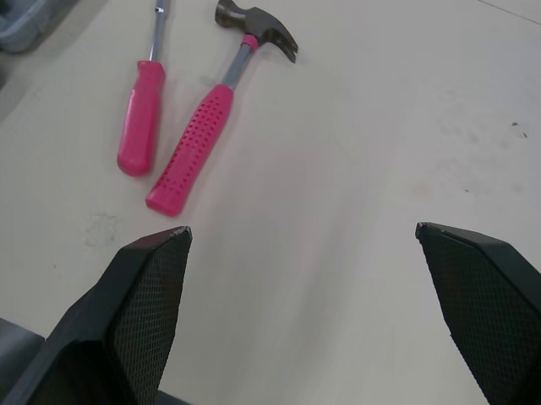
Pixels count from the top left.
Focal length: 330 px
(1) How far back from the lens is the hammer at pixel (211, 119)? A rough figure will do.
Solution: 0.23 meters
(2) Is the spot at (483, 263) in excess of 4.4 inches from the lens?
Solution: Nope
